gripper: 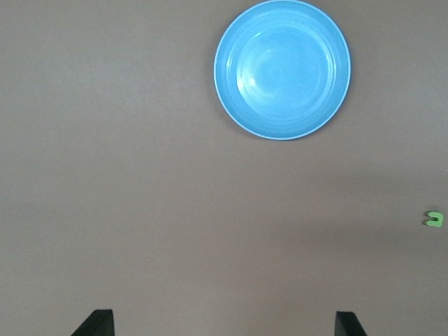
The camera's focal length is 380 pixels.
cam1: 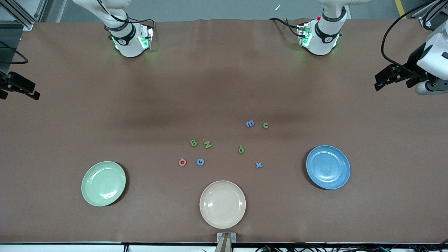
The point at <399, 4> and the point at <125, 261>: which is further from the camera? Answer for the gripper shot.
The point at <125, 261>
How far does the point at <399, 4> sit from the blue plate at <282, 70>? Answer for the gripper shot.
0.193 m
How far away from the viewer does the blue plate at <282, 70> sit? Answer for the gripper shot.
0.571 m
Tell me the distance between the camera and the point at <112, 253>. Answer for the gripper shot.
0.637 m
